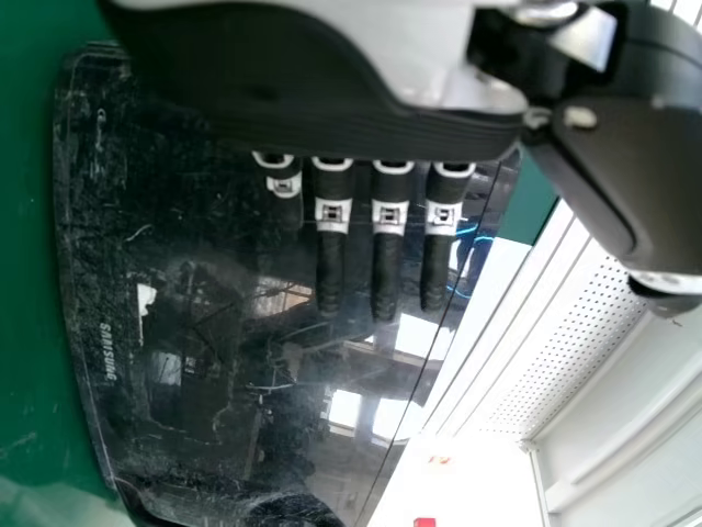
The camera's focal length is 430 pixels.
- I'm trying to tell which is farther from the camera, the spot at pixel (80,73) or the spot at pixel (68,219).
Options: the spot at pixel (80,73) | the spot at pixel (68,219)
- the spot at pixel (68,219)
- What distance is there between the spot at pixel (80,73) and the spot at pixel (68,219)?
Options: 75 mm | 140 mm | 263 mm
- 75 mm
